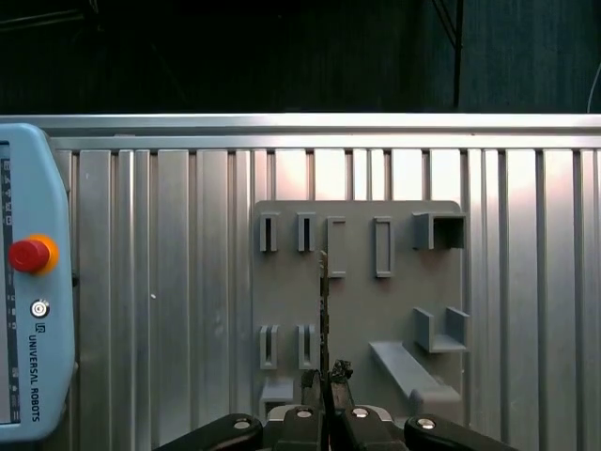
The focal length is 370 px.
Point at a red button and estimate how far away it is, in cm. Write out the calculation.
Pixel: (28, 254)
Opposite edges: (29, 240), (29, 272)
Size in the image = 272 - 240 = 32 px
True size: about 2.8 cm
Distance = focal length * true size / size in the image = 370 * 2.8 / 32 = 32.4 cm
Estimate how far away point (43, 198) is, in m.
0.335
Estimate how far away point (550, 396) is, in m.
0.377
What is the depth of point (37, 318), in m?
0.335
